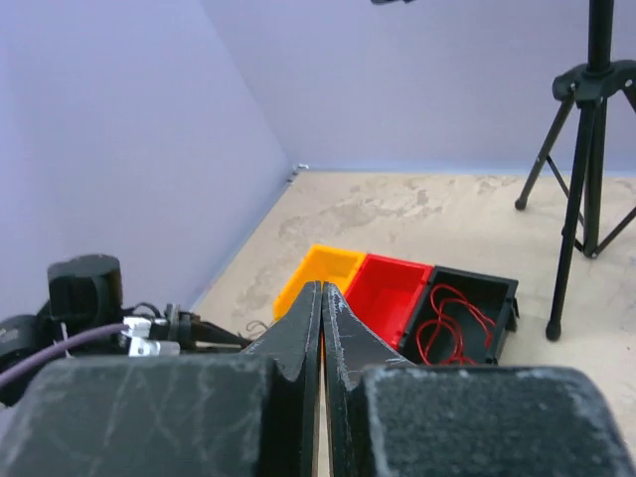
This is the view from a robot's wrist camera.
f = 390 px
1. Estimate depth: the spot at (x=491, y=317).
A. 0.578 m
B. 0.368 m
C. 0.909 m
A. 0.578 m
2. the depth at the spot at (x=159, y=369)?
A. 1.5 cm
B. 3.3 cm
B. 3.3 cm
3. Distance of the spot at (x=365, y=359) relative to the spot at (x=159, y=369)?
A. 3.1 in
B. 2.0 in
B. 2.0 in
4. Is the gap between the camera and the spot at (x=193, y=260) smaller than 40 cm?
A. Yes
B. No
B. No
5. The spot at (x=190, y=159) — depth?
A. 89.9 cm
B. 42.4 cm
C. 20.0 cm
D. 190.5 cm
A. 89.9 cm
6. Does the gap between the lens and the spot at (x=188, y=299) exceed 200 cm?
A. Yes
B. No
B. No
